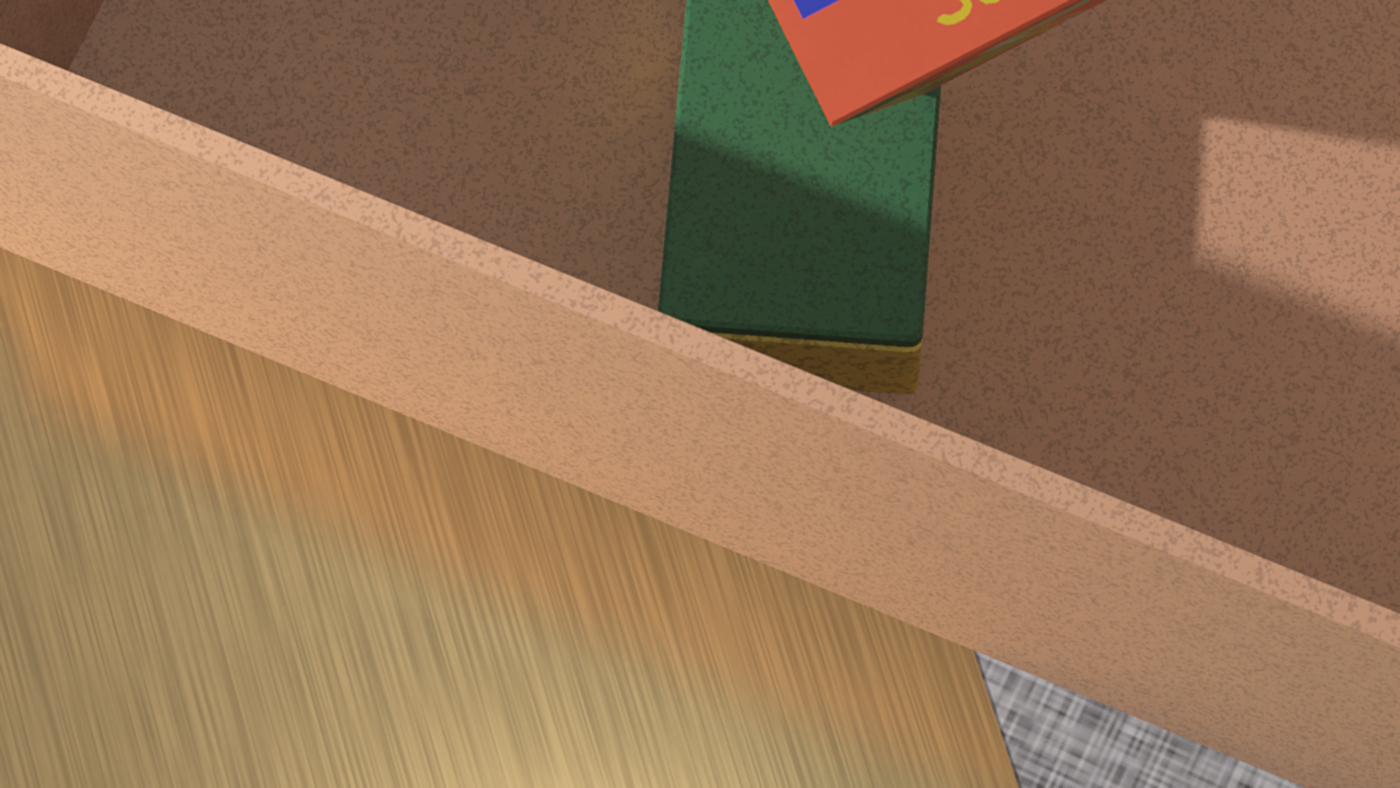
Query: What's the z-distance of pixel (1065,440) from the camera? Reply in plain English.
Result: Roughly 105.8 cm.
Query: Find the depth of pixel (237,439). Reply in plain English.
Result: Around 106.4 cm.
Query: Can you measure pixel (1055,498) to pixel (1065,440)? Reply in plain English.
Result: approx 12.8 cm
Query: Depth of pixel (1255,647) from the viewer? Reply in plain English.
Result: 95.9 cm, roughly.
Query: Depth estimate for pixel (329,150), please. Reply in plain English.
Result: 108.2 cm, roughly.
Query: Estimate, in the real 3D scene, the distance from pixel (449,229) to pixel (329,150). Reply in plain English.
Result: Around 13.8 cm.
Query: Tell me the distance from the viewpoint to pixel (449,229). Reply in plain English.
Result: Approximately 95.1 cm.
Query: Which of pixel (1055,498) and pixel (209,1) is at the front, depth-wise? Reply in plain English.
Result: That's pixel (1055,498).
